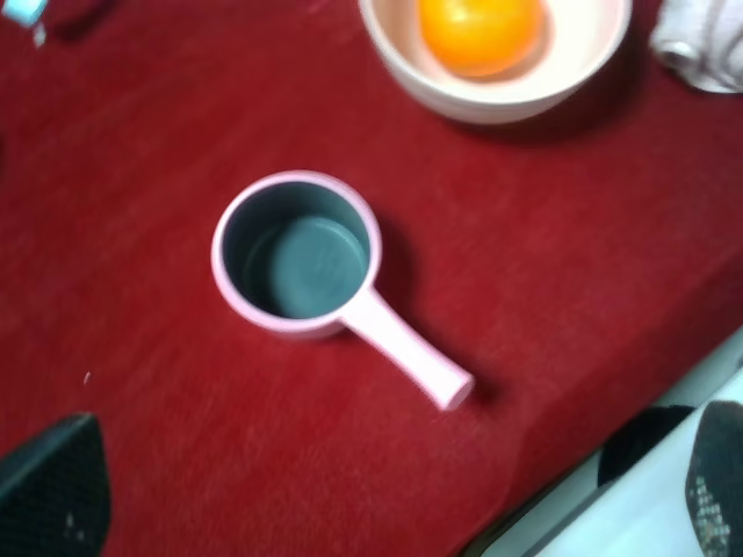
I want to point straight at the orange. In my camera view, up or down?
Answer: up
I need to line up with the orange. How far sideways?
Answer: right: 57 millimeters
